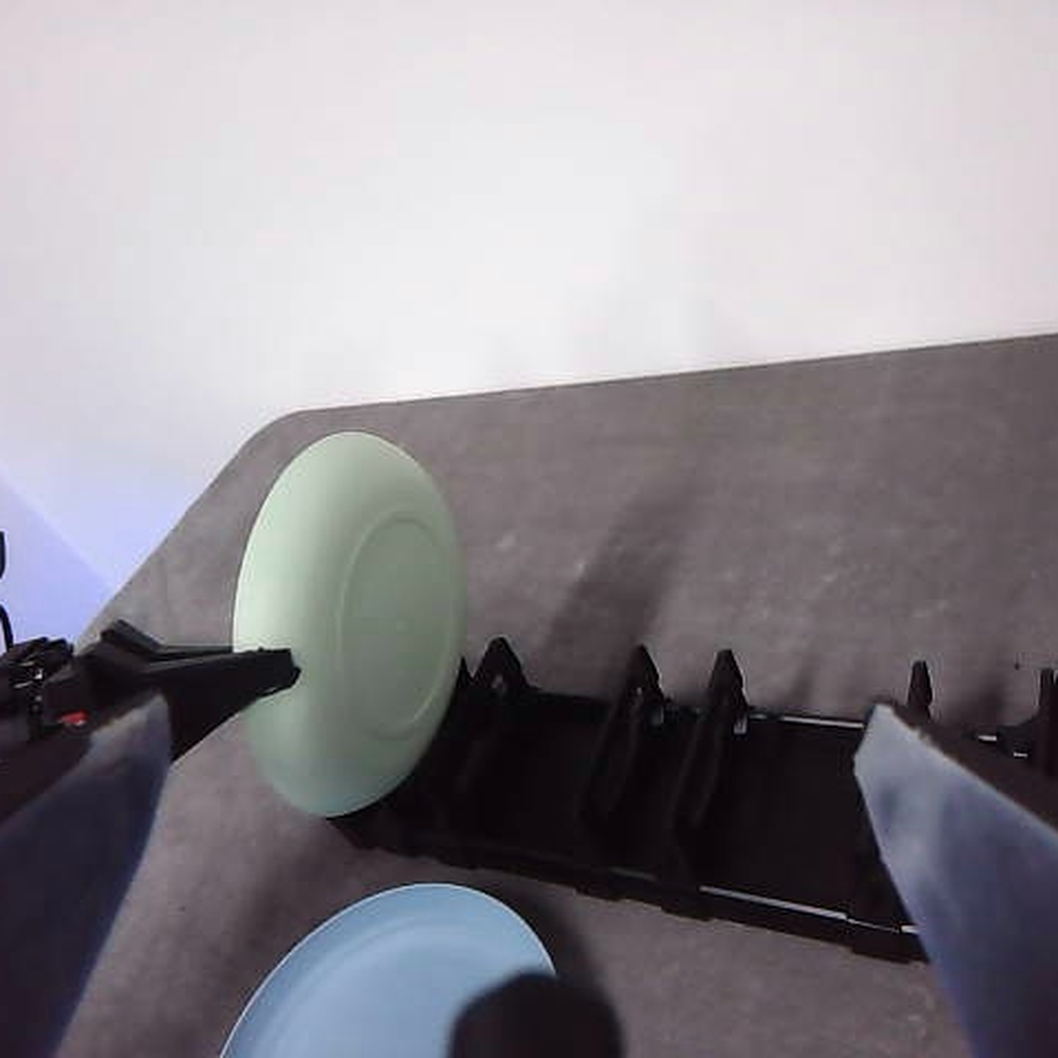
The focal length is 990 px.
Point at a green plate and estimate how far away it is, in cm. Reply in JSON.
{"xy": [351, 620], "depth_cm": 47.5}
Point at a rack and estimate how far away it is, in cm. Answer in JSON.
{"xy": [679, 796], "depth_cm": 46.7}
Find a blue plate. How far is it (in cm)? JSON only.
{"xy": [395, 979], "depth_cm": 54.6}
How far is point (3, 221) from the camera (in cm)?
109.4
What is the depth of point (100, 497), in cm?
142.6
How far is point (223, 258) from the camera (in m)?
1.00
